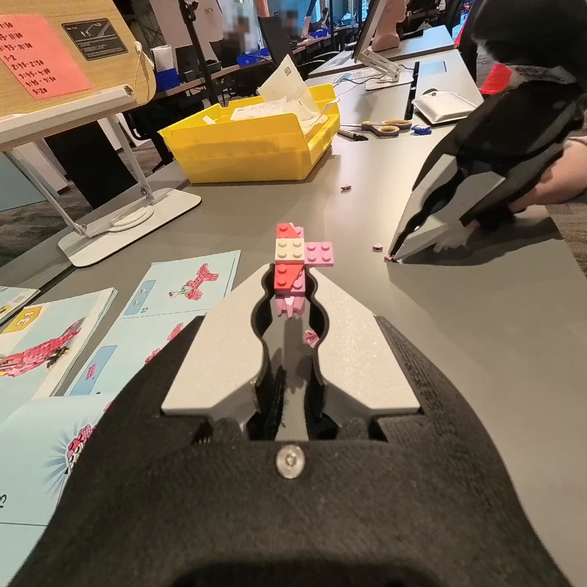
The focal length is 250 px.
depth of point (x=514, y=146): 7.4 inches
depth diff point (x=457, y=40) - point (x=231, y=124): 74.7 inches
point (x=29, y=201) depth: 124.4 inches
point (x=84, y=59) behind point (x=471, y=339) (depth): 6.2 inches
